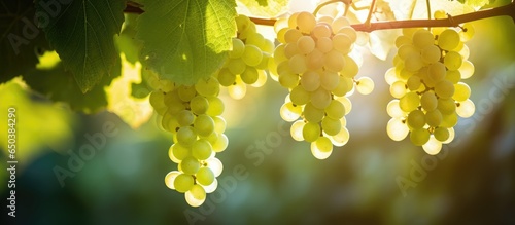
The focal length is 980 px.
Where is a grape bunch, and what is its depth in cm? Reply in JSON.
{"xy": [317, 78], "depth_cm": 85.0}
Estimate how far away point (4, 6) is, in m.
0.994
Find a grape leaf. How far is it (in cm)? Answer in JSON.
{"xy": [68, 87], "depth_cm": 113.4}
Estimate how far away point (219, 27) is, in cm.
83.8
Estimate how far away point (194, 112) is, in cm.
89.4
